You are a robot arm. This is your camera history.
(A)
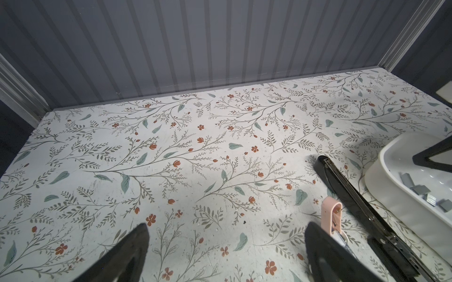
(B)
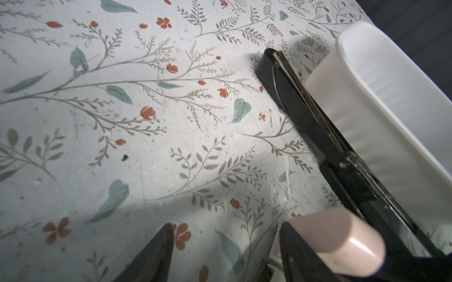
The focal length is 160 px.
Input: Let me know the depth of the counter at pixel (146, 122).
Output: 13.1 cm
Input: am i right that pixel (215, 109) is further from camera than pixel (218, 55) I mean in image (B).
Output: no
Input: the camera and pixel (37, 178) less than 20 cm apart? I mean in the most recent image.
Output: yes
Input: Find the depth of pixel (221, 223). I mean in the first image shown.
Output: 26.1 cm
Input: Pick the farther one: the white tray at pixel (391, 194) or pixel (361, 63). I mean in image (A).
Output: pixel (361, 63)
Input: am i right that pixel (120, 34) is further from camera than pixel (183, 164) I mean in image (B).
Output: yes
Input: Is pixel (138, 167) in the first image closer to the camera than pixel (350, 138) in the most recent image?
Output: no
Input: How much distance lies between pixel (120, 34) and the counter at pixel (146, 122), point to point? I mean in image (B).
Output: 9.2 cm
